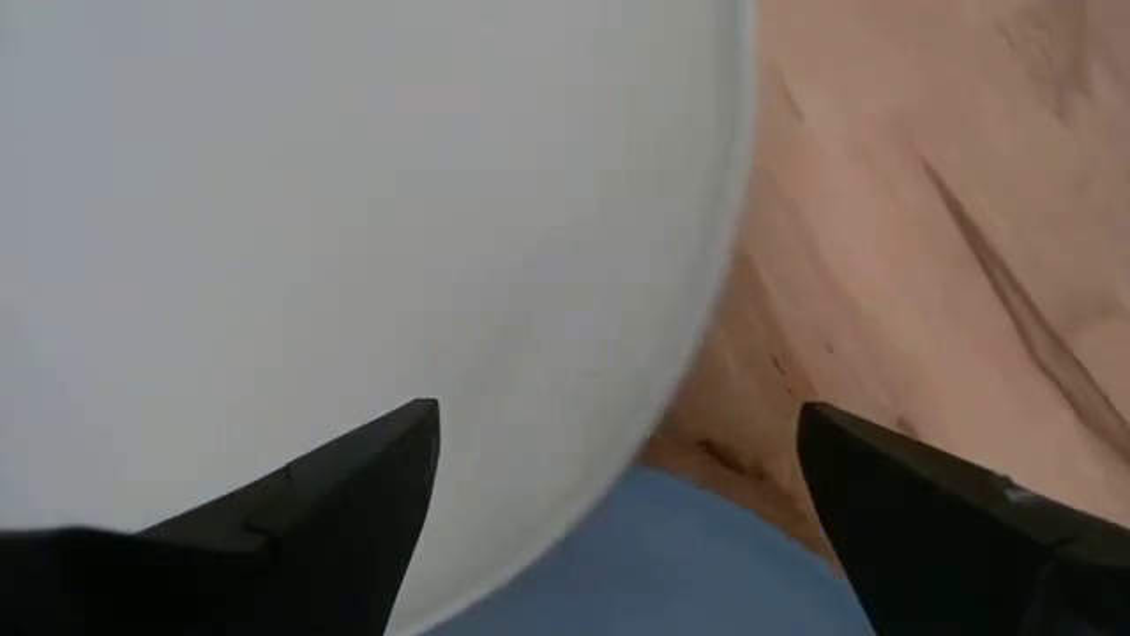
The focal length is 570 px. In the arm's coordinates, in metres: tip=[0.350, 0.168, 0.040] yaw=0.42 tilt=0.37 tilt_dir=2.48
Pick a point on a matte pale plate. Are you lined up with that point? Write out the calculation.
Matte pale plate: at (362, 205)
Spot straight below the gripper: (633, 388)
Gap right in the picture ~ -0.071 m
Gap up in the picture ~ 0.047 m
Picture right, in the arm's axes = (cos(yaw), sin(yaw)) = (cos(0.42), sin(0.42)) = (0.913, 0.408)
Picture up, in the arm's axes = (-sin(yaw), cos(yaw)) = (-0.408, 0.913)
Move = gap right * picture right + gap up * picture up = -0.071 * (0.913, 0.408) + 0.047 * (-0.408, 0.913) = (-0.084, 0.014) m
Goal = tip + move = (0.350, 0.168) + (-0.084, 0.014) = (0.266, 0.182) m
Length of the move = sqrt((-0.084)**2 + 0.014**2) = 0.085 m
Lined up (within 0.02 m)? 0.085 >= 0.02, so no
